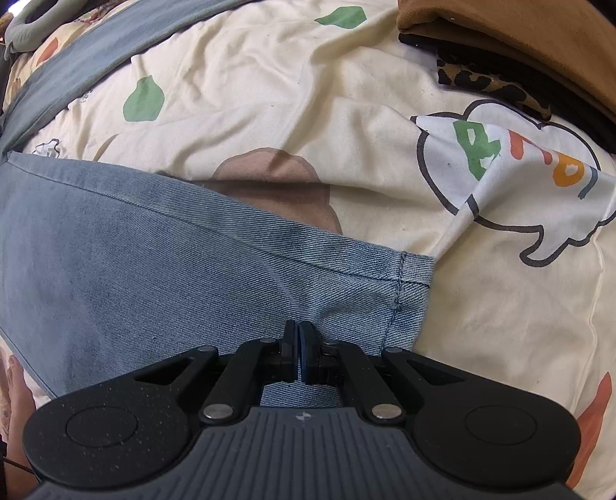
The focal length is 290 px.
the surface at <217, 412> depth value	2 in
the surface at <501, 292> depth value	5 in
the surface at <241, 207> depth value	6 in
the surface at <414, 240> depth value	5 in
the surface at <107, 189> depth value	7 in
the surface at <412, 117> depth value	5 in
